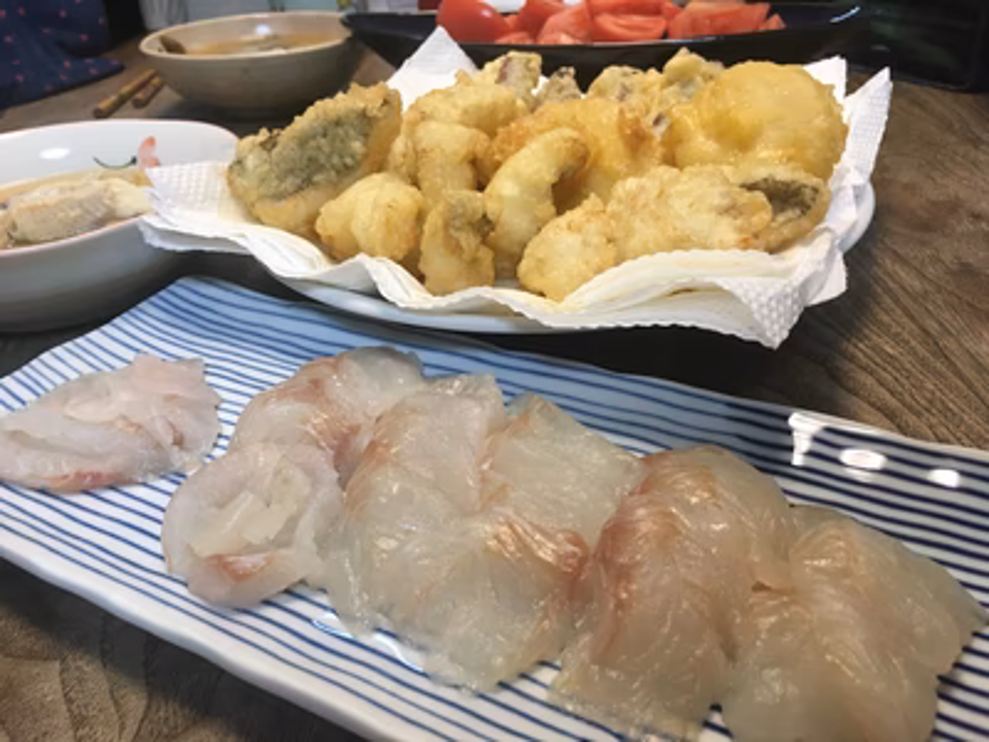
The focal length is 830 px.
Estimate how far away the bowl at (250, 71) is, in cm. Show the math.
Edges: (149, 63), (361, 52)
Real span ≈ 13.7 cm
Span in pixels = sqrt((361 - 149)^2 + (63 - 52)^2) = 212 px
Distance from the camera = focal length * real span / span in pixels = 830 * 13.7 / 212 = 53.6 cm
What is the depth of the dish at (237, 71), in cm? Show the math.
Edges: (157, 74), (361, 53)
Real span ≈ 13.2 cm
Span in pixels = sqrt((361 - 157)^2 + (74 - 53)^2) = 205 px
Distance from the camera = focal length * real span / span in pixels = 830 * 13.2 / 205 = 53.4 cm
